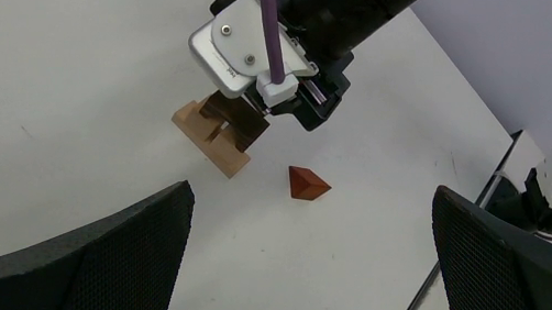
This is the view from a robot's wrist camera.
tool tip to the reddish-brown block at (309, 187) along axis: 18.5 cm.
